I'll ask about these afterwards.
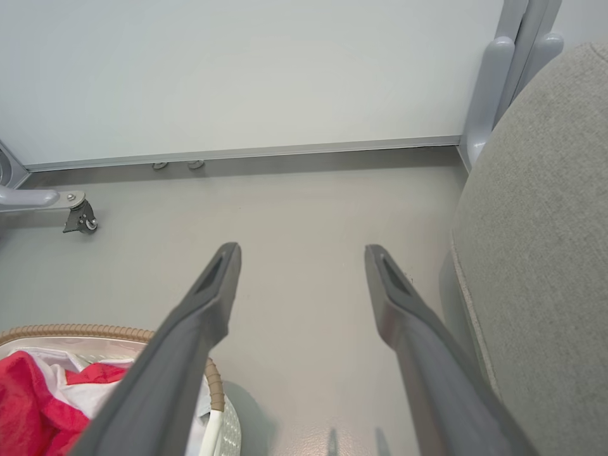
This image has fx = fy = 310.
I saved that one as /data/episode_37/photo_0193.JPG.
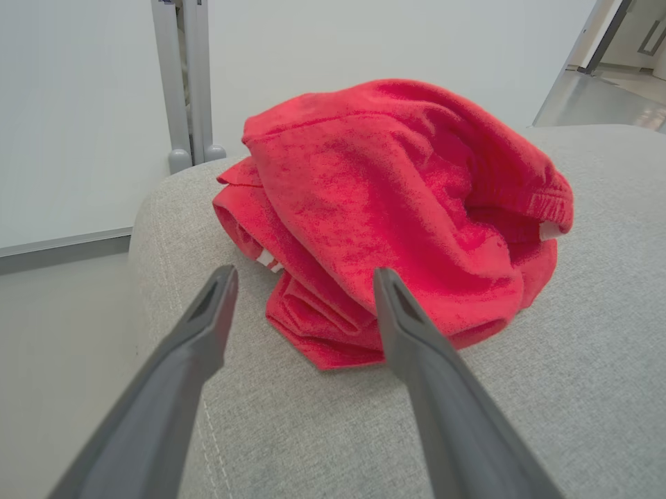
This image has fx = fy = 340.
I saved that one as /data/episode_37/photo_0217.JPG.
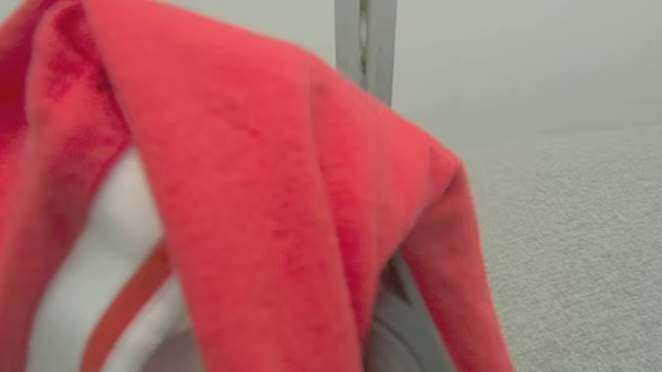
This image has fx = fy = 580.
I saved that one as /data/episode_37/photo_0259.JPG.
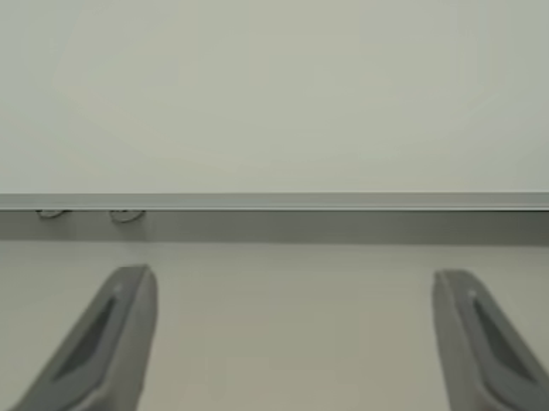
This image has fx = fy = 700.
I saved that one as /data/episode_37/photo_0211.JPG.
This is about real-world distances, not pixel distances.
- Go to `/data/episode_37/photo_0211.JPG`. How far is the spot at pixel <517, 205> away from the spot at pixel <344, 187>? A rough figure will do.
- approx. 15 cm
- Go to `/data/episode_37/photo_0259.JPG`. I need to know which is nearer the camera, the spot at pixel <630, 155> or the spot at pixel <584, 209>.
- the spot at pixel <584, 209>
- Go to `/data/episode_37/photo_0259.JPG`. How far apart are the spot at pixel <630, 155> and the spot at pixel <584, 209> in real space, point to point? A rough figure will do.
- approx. 11 cm
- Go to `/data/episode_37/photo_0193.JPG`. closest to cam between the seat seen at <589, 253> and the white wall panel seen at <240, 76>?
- the seat
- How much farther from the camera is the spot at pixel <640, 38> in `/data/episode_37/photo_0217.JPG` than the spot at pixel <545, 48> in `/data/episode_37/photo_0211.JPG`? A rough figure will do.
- 299 cm
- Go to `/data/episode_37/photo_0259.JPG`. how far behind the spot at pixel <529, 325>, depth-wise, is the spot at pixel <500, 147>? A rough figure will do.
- approx. 19 cm
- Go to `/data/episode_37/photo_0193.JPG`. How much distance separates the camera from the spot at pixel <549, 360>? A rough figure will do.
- approx. 19 cm
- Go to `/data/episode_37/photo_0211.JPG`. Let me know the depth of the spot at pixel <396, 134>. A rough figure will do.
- approx. 60 cm
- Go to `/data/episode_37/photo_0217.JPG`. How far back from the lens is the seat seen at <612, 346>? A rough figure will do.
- approx. 25 cm
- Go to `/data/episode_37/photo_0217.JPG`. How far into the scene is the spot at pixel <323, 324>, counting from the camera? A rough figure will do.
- approx. 19 cm
